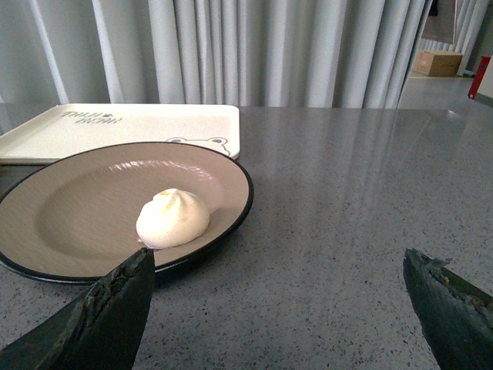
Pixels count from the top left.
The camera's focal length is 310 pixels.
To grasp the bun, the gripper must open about 6 cm.
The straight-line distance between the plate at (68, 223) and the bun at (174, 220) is 12 cm.
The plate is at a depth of 28 cm.
